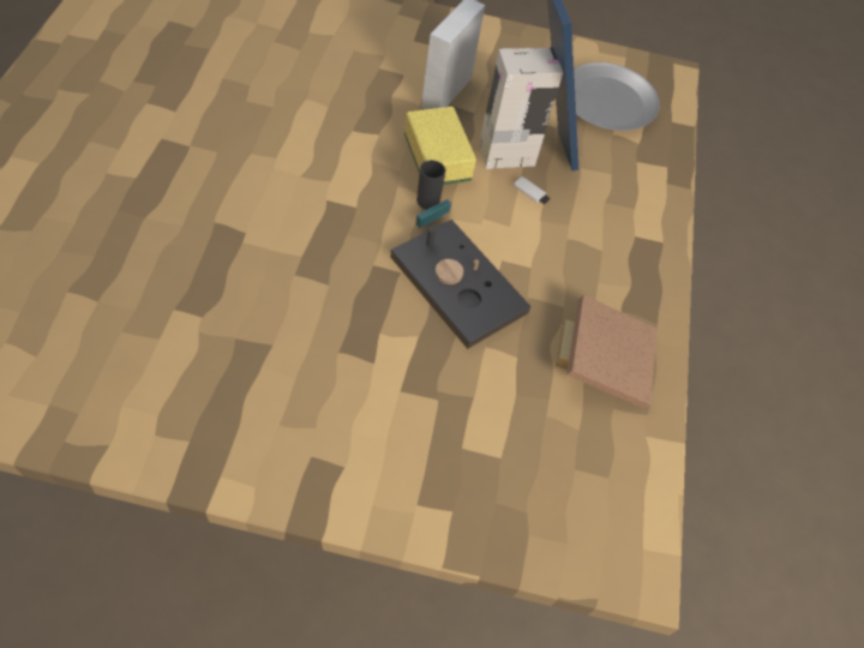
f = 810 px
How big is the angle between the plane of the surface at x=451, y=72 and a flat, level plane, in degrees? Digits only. 90
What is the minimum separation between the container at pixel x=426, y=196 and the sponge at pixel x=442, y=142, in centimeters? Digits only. 0.7
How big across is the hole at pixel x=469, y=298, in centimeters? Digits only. 2.9
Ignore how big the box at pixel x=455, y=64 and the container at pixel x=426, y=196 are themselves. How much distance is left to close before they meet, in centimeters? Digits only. 14.6
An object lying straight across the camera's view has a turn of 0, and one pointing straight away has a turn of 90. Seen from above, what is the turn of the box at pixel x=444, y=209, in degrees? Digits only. 38
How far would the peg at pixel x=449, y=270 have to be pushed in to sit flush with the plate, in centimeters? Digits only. 0.6
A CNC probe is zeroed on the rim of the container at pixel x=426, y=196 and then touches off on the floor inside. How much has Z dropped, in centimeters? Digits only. 5.2
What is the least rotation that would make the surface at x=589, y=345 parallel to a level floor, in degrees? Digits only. 17
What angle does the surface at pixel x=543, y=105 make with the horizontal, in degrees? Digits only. 90
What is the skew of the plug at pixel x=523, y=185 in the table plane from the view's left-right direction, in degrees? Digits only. 42
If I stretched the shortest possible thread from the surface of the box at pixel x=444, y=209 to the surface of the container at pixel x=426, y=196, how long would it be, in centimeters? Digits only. 0.6
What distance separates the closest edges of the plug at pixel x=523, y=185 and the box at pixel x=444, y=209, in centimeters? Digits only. 10.2
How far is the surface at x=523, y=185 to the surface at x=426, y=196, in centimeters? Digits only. 14.3
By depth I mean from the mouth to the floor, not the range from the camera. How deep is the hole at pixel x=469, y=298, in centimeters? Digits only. 0.8
